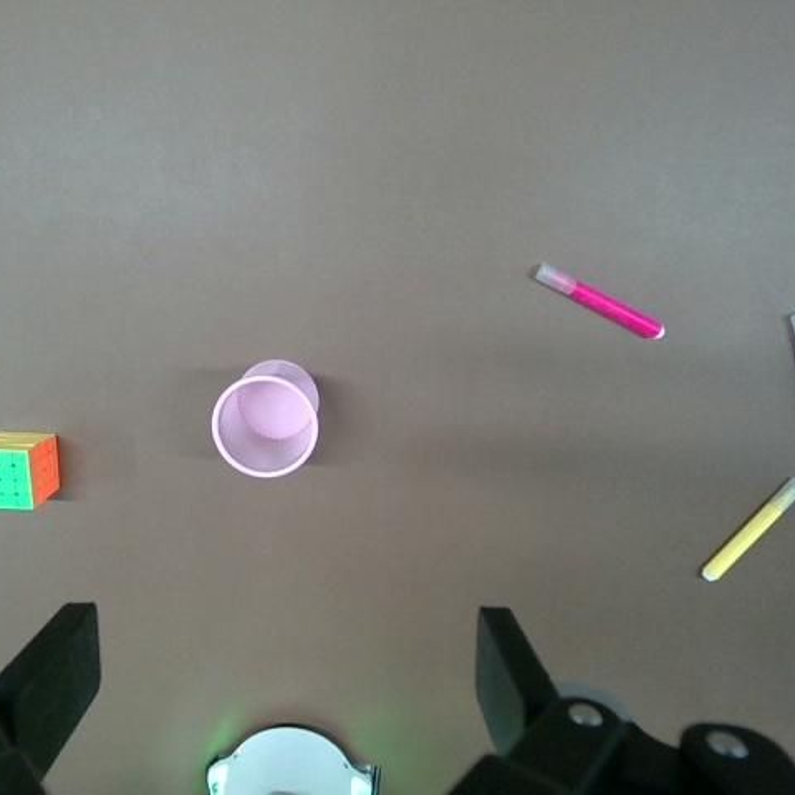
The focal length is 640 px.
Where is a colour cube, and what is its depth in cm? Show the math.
Position in the image: (14, 467)
Edge pixels: (13, 433), (13, 509)
Apparent span = 509 - 433 = 76 px
Real span ≈ 7.6 cm
Distance from the camera = focal length * real span / apparent span = 640 * 7.6 / 76 = 64.0 cm
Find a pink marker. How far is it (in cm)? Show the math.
Position in the image: (547, 274)
Edge pixels: (536, 270), (663, 335)
Apparent span = sqrt((663 - 536)^2 + (335 - 270)^2) = 143 px
Real span ≈ 13.5 cm
Distance from the camera = focal length * real span / apparent span = 640 * 13.5 / 143 = 60.4 cm
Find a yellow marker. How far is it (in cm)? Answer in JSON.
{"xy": [767, 514], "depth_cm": 64.2}
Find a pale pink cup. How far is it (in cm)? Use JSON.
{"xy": [264, 423], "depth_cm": 63.9}
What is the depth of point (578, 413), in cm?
63.3
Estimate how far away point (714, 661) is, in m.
0.69
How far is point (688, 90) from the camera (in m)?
0.56
